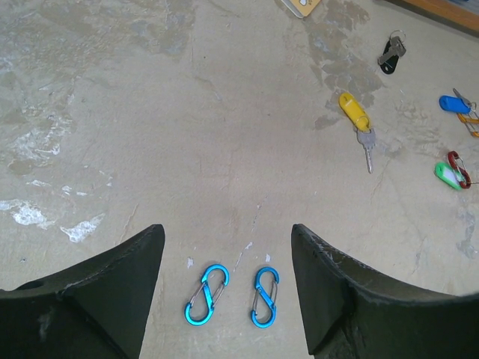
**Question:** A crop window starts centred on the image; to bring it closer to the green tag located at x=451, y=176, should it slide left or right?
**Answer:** right

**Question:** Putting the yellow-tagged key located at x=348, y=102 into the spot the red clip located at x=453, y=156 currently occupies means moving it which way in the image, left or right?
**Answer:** right

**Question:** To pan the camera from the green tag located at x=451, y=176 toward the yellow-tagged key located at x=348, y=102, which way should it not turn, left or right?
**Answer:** right

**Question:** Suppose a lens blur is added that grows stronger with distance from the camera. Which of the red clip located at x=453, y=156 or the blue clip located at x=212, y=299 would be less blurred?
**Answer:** the blue clip

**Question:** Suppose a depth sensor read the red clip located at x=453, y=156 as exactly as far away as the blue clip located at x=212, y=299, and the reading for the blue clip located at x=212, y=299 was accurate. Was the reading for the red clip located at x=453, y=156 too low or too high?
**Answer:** too low

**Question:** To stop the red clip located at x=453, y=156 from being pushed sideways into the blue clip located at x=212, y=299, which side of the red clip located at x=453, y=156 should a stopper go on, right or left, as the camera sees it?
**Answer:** left

